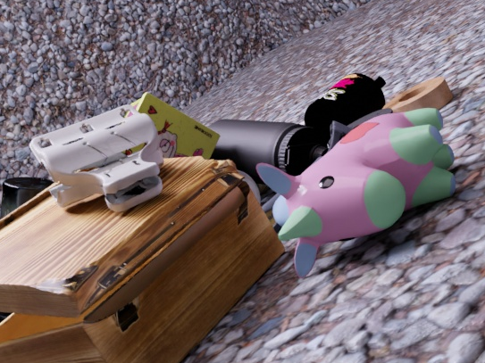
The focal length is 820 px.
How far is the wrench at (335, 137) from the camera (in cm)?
99.8
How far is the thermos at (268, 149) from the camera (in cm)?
110.5
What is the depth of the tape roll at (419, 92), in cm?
113.5
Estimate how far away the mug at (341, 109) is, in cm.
119.0
